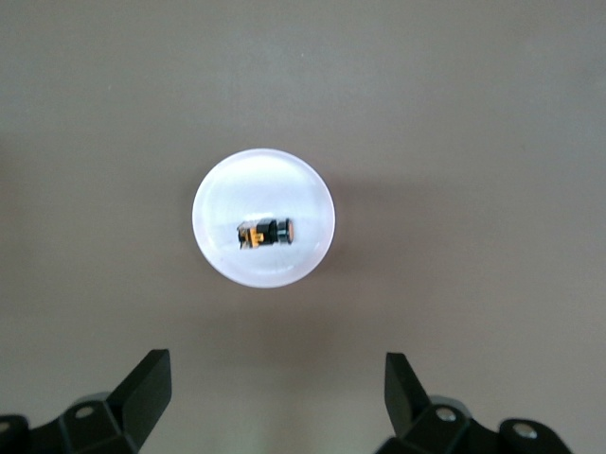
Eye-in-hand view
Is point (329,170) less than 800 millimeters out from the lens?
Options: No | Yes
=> Yes
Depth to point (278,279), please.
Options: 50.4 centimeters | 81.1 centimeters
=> 50.4 centimeters
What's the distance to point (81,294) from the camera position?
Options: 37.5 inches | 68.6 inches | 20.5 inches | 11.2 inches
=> 20.5 inches
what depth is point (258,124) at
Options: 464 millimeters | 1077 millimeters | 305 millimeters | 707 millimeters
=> 464 millimeters
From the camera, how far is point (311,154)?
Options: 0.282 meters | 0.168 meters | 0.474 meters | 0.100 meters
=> 0.474 meters
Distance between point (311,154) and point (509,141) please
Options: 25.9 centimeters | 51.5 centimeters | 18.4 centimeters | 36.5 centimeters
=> 25.9 centimeters
